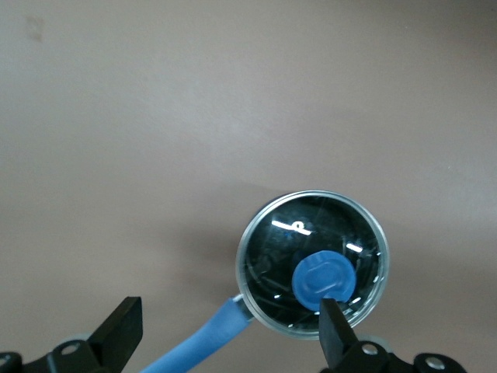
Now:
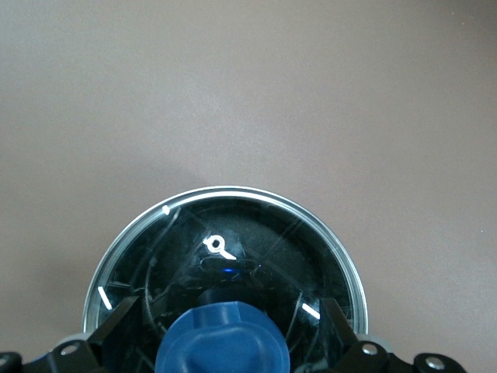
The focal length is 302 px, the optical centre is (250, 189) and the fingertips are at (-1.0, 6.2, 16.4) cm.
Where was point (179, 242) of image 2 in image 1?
[278, 230]
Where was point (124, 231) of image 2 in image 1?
[245, 233]
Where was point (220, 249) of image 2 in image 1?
[301, 228]
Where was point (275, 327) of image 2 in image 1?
[344, 257]
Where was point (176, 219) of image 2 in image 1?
[271, 219]
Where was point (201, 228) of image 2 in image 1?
[287, 220]
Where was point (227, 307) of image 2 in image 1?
[319, 254]
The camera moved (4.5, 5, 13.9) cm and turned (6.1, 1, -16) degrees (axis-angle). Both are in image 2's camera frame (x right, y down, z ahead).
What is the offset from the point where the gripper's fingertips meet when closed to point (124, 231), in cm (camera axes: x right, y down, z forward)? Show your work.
In image 1: (245, 233)
Lens distortion: small
Without the rotation = (245, 233) rotated by (-6.1, -1, 16) degrees = (223, 262)
Disparity in x = 223 - 124 = 99 px
Pixels from centre = 223 - 250 = -27 px
Depth = (focal length * move right - pixels from centre * move ahead) / disparity = (302 * 4.5 - (-27) * 13.9) / 99 = (1359 - (-375.3)) / 99 = 1734.3 / 99 = 17.5 cm
Right of the camera = (x - centre x) * depth / focal length = (124 - 250) * 17.5 / 302 = -7.3 cm
Down from the camera = (y - centre y) * depth / focal length = (231 - 189) * 17.5 / 302 = 2.4 cm
From the fingertips = (right, down, depth) - fingertips = (-7.3, 2.4, 17.5) - (-1.0, 6.2, 16.4) = (-6.3, -3.8, 1.1) cm
Would the fingertips close on that exact spot? no
